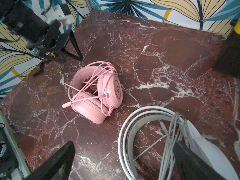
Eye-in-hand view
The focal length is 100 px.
Q: between the table at (176,51) and the spot at pixel (85,49) which is further from camera
A: The spot at pixel (85,49).
Q: depth from camera for the spot at pixel (107,24)
A: 21.6 inches.
Q: how far is it the table at (176,51) to the spot at pixel (174,142)
A: 11.5 inches.
Q: Straight-line distance, the spot at pixel (117,6) to the spot at pixel (124,18)?
A: 4.2 inches.
Q: Need depth of the spot at pixel (68,16) from the camera.
A: 11.6 inches.
Q: How far is the spot at pixel (117,6) from me, looking through this camera?
A: 22.2 inches.
Q: Which has the larger depth value, the spot at pixel (124,18) or the spot at pixel (137,163)?
A: The spot at pixel (124,18).
Q: the spot at pixel (174,142) further than 20 inches from cam
True or false?
A: False.
